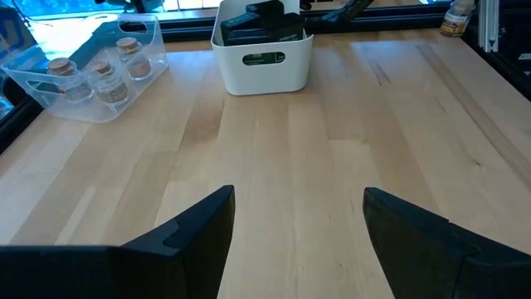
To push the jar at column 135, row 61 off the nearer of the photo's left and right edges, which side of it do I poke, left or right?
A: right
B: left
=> A
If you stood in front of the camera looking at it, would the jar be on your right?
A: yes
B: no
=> A
